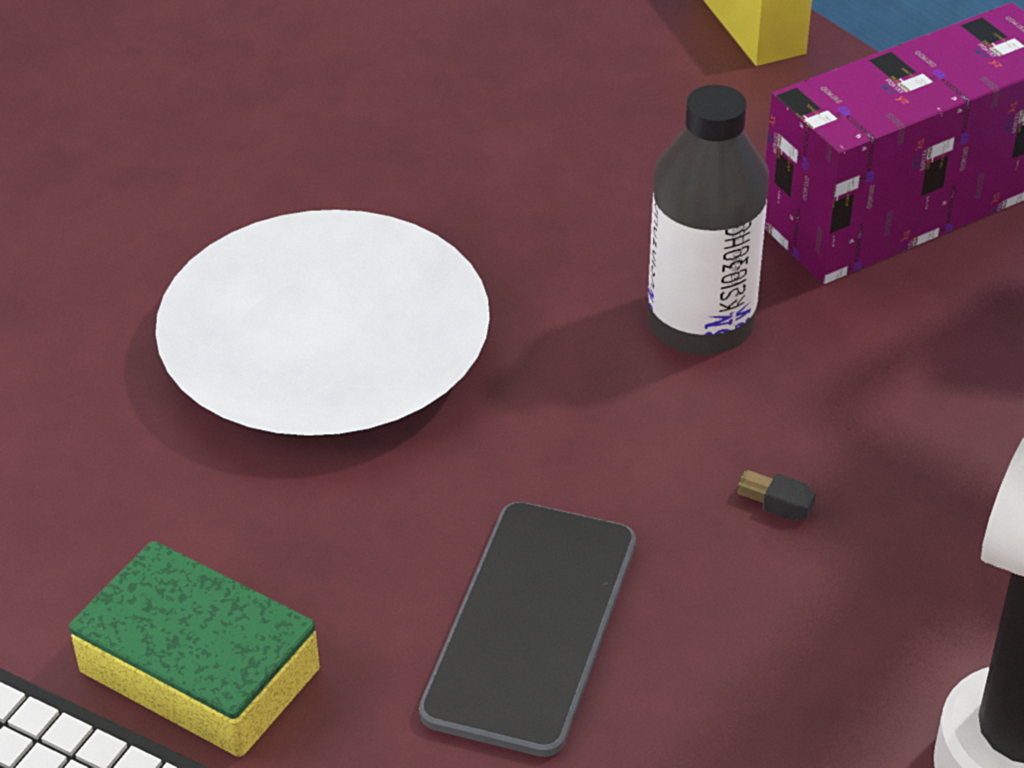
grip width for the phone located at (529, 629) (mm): 70
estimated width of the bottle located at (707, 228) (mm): 58
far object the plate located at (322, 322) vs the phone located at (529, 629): plate
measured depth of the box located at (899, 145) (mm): 1170
